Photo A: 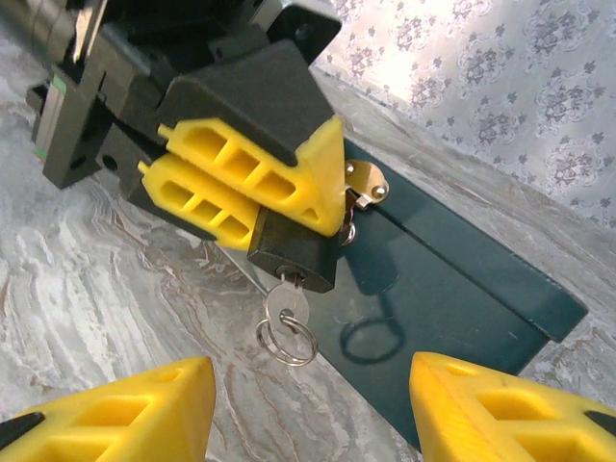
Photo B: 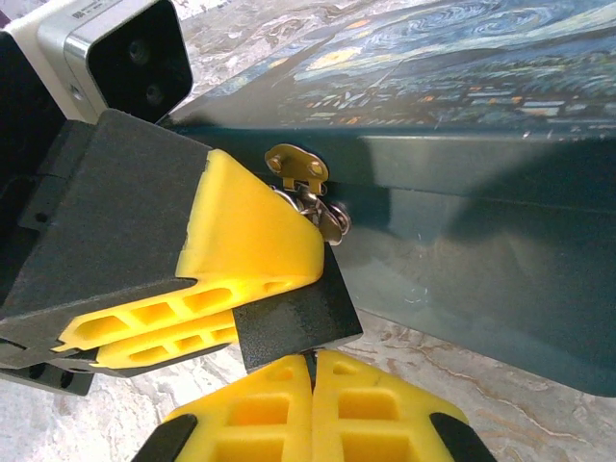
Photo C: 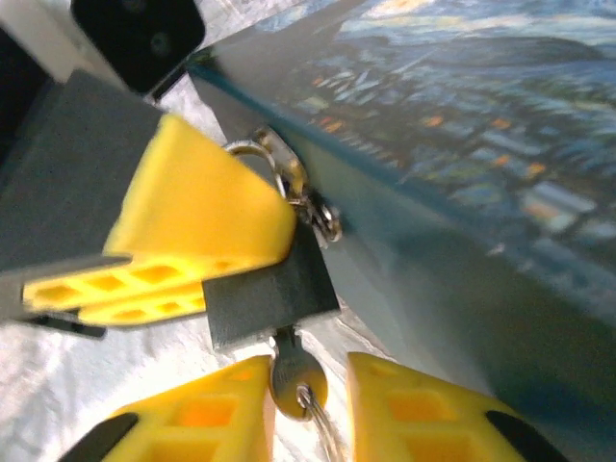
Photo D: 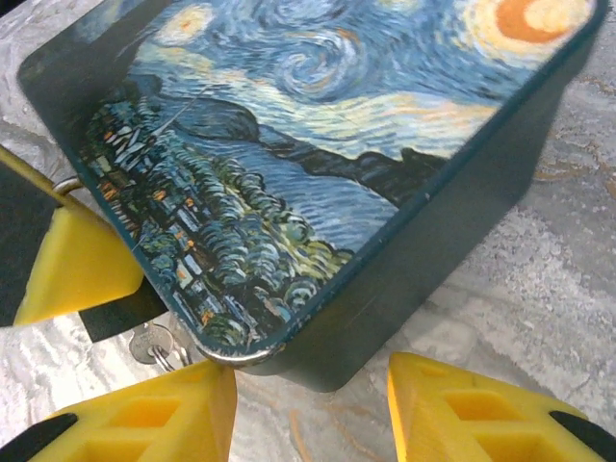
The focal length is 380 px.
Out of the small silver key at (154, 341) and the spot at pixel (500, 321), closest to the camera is the spot at pixel (500, 321).
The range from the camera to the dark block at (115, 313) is 12.1 cm.
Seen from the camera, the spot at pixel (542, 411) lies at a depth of 6.3 cm.
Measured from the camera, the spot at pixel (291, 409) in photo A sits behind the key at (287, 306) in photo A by 9.6 cm.
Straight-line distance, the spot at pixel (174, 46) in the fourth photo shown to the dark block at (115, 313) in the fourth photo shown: 8.5 cm.
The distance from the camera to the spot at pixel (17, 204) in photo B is 8.7 cm.
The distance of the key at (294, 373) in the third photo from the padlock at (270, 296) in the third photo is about 1.8 cm.
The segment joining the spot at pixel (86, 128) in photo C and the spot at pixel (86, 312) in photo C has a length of 5.0 cm.
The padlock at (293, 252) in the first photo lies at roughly 9.8 cm from the camera.
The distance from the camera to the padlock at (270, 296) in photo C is 8.7 cm.
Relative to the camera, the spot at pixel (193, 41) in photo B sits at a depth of 53.1 cm.
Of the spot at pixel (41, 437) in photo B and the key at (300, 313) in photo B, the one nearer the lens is the key at (300, 313) in photo B.
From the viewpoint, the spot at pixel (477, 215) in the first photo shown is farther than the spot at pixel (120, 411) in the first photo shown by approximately 33.3 cm.
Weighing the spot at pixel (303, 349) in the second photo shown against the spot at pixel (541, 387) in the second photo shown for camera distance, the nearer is the spot at pixel (303, 349) in the second photo shown.
